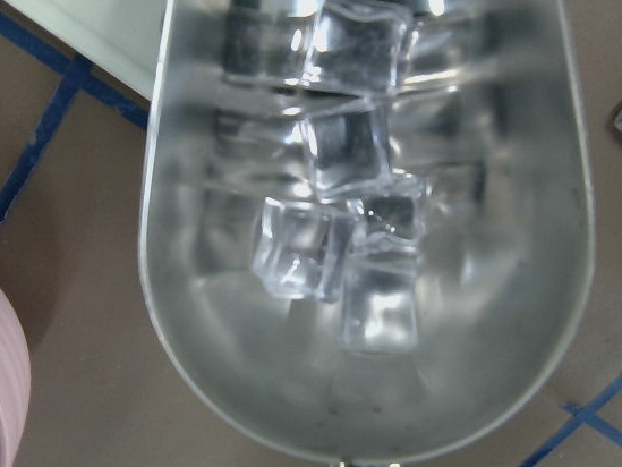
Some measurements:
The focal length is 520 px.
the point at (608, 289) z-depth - 333 millimeters.
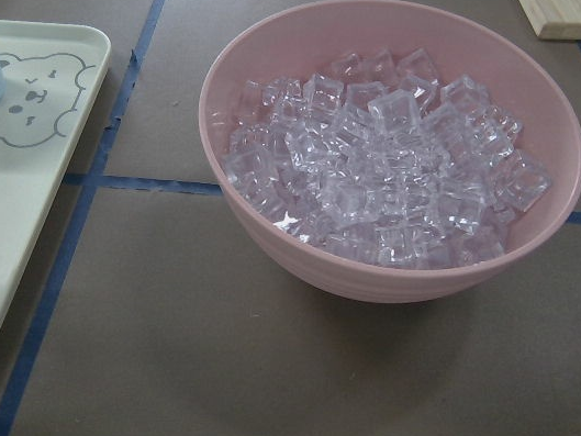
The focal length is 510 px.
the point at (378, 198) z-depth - 277 millimeters.
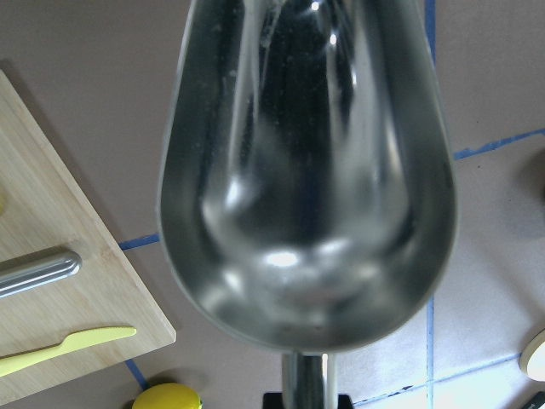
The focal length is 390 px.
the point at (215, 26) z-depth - 109 millimeters.
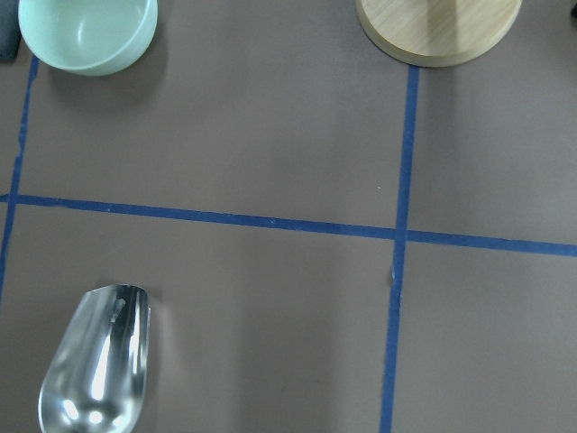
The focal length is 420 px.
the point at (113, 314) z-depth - 391 millimeters.
